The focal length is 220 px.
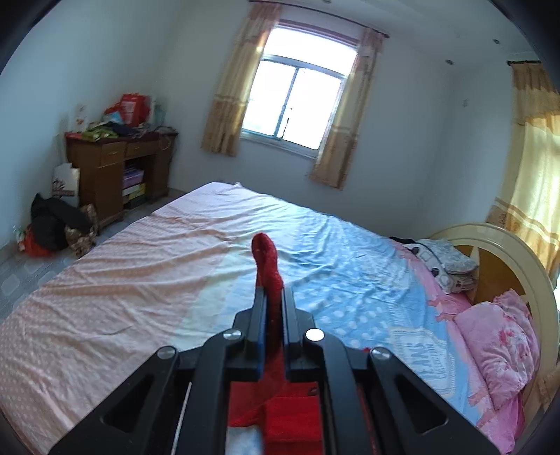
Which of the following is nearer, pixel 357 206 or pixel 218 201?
pixel 218 201

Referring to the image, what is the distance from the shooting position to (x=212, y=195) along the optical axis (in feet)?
3.572

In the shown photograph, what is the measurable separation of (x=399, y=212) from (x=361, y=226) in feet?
1.520

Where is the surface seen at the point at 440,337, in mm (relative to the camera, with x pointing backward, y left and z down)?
(-555, -630, 372)

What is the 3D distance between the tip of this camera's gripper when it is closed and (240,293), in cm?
43.6

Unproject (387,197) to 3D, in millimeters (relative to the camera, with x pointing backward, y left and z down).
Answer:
(-1959, -1184, -428)

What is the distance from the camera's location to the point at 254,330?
0.078m

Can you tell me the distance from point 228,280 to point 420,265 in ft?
3.924

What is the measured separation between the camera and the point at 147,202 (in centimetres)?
195.2

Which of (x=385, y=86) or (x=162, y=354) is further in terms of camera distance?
(x=385, y=86)

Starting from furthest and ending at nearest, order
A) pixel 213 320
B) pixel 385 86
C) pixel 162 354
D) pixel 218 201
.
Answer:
pixel 385 86 → pixel 218 201 → pixel 213 320 → pixel 162 354

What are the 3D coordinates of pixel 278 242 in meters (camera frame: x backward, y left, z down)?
(-0.855, -0.020, 0.015)

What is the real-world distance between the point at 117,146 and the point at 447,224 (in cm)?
271.4

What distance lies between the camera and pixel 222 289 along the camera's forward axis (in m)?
0.537

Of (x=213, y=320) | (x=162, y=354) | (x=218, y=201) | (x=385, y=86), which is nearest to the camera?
(x=162, y=354)

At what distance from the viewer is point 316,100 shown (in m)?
1.787

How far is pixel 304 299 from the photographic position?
0.601m

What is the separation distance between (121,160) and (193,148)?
2.888 ft

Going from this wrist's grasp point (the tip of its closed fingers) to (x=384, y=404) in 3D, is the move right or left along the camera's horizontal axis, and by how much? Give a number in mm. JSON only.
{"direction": "right", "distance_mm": 33}

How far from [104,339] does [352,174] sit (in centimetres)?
215.4

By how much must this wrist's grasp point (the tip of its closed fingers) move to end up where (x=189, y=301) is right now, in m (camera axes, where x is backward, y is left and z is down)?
(-0.332, 0.197, 0.112)

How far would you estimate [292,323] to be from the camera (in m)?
0.083

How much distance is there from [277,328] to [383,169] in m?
2.216

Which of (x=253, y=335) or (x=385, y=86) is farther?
(x=385, y=86)

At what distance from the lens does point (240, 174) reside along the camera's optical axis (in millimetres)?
2089

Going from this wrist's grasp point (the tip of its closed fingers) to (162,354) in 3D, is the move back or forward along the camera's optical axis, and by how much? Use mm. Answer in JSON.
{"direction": "back", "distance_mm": 69}

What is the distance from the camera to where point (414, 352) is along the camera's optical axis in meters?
0.487
